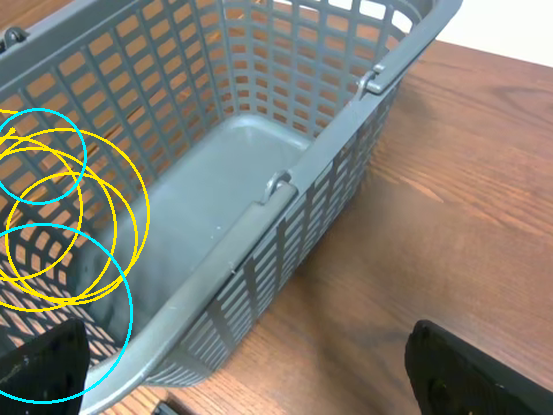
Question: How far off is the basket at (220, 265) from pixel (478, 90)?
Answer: About 23.9 inches

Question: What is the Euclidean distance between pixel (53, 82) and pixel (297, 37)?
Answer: About 10.5 inches

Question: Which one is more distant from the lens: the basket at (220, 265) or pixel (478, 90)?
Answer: Pixel (478, 90)

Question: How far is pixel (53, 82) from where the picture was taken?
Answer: About 13.5 inches

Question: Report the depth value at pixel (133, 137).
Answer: About 17.3 inches

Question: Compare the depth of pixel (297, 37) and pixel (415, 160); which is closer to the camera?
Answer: Pixel (297, 37)

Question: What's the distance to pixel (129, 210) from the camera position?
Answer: About 19.2 inches

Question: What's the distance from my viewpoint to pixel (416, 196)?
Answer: About 20.5 inches

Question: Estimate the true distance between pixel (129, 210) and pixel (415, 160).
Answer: About 16.0 inches

